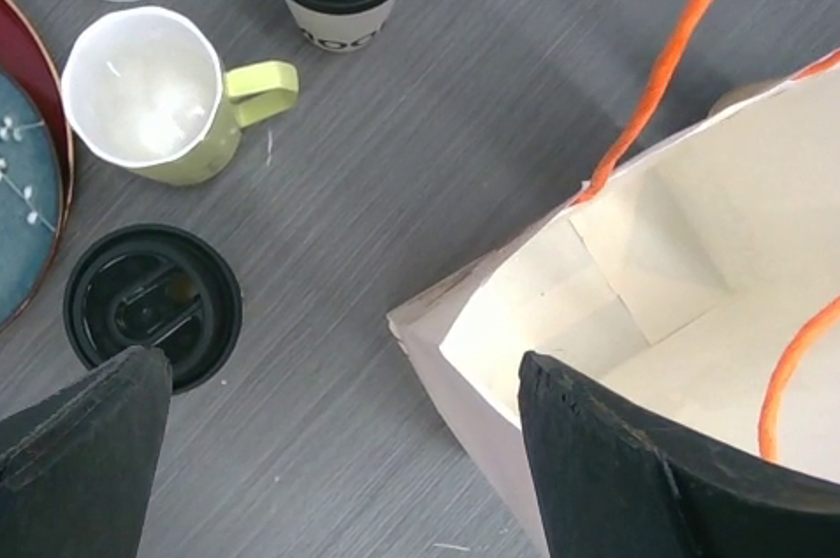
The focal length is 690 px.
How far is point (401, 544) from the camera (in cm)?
45.9
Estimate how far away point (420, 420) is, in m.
0.46
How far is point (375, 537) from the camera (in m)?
0.46
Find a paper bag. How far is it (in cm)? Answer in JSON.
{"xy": [707, 257], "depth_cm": 46.3}
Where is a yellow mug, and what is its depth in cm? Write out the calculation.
Position in the image: (153, 90)
Opposite edges: (139, 174), (203, 33)
Size in the image = √((203 - 139)² + (174 - 33)²) = 155 px
Physical size ≈ 7.9 cm
Distance from the camera = focal length · physical size / size in the image = 690 · 7.9 / 155 = 35.2 cm
